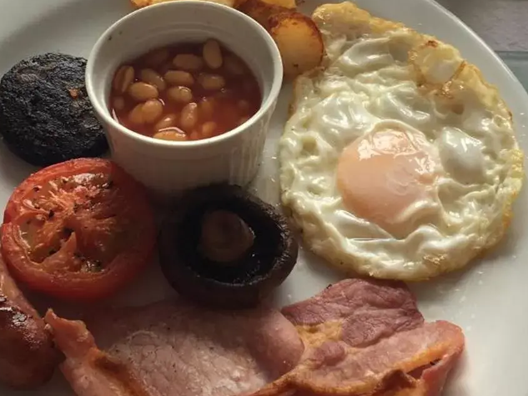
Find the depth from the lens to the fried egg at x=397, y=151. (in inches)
Approximately 20.7 in
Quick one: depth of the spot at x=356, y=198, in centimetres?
Approximately 51.8 cm
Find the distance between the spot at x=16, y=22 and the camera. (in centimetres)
Approximately 57.1 cm
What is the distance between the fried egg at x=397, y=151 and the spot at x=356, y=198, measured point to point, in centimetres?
Approximately 2.6 cm
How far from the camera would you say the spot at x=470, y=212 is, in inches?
Approximately 20.2 in
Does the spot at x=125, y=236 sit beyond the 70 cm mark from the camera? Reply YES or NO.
NO
